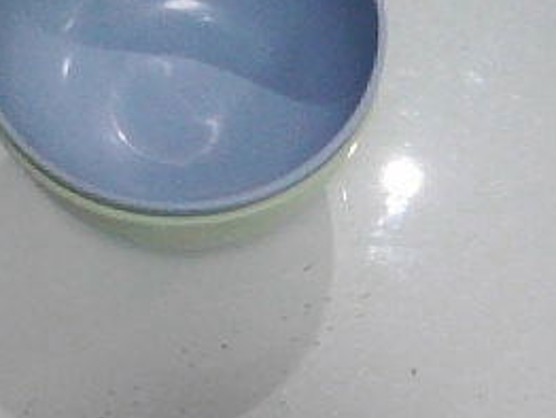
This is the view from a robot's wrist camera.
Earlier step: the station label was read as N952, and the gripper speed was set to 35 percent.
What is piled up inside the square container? The container is round, and its visible part looks empty.
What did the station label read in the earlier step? It read N952.
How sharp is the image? The image is somewhat soft and grainy, with little fine detail.
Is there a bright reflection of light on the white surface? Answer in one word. Yes
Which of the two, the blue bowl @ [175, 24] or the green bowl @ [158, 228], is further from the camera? The blue bowl.
